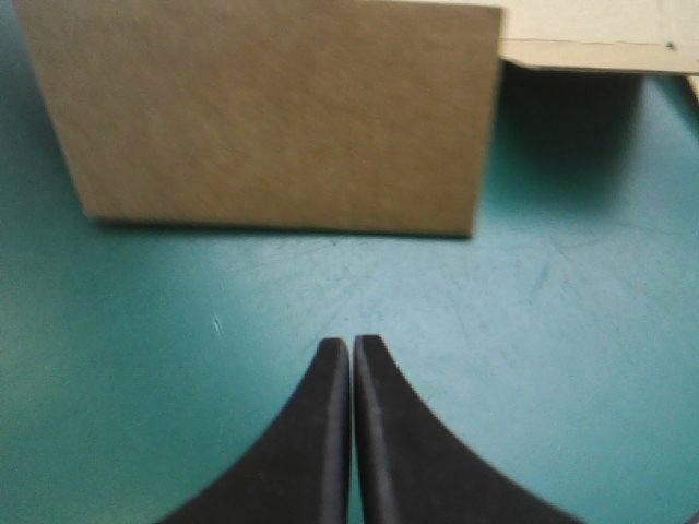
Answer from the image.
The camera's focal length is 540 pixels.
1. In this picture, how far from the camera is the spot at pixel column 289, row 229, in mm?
Roughly 259 mm from the viewpoint.
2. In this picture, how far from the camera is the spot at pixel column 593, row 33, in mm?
Roughly 294 mm from the viewpoint.
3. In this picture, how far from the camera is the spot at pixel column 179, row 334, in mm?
Roughly 243 mm from the viewpoint.
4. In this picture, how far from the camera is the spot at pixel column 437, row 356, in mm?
Roughly 235 mm from the viewpoint.
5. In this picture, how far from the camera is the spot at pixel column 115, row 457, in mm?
Roughly 226 mm from the viewpoint.
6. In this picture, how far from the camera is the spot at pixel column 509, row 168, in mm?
Roughly 266 mm from the viewpoint.
